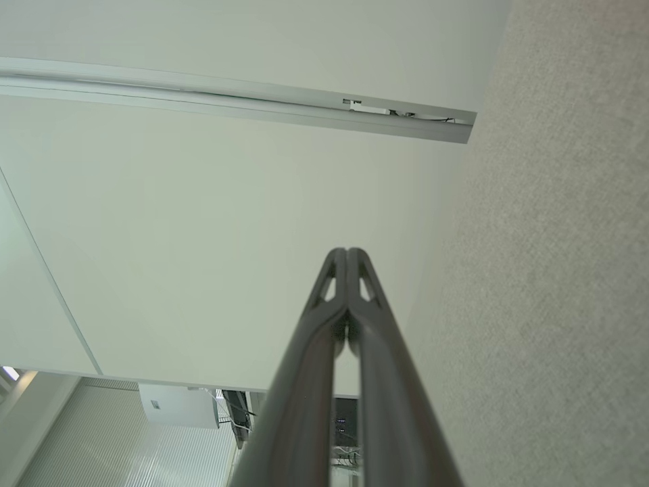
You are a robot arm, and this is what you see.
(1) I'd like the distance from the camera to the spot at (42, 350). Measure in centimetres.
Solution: The camera is 112.6 cm from the spot at (42, 350).
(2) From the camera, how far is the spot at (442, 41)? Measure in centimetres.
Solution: Depth: 54.0 cm.
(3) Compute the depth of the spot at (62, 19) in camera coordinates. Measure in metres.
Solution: About 0.564 m from the camera.
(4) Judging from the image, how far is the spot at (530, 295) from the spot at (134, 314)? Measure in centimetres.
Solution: The distance is about 106.4 cm.
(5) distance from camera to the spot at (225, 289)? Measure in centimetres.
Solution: About 92.5 cm from the camera.
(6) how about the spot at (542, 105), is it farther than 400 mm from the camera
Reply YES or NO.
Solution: NO.
